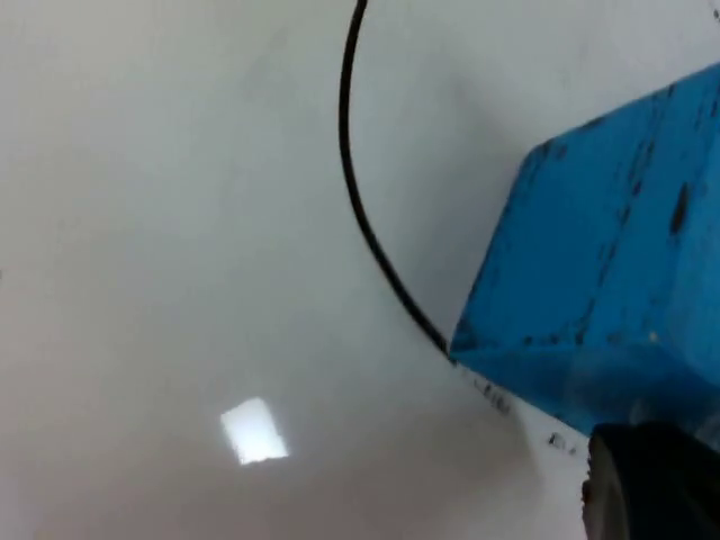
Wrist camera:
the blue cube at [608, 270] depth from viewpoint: 11 cm.
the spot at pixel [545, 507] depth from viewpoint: 15 cm.
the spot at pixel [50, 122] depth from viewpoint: 12 cm.
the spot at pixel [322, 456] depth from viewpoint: 13 cm.
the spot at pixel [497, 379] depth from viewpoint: 14 cm.
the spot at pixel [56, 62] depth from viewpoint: 12 cm.
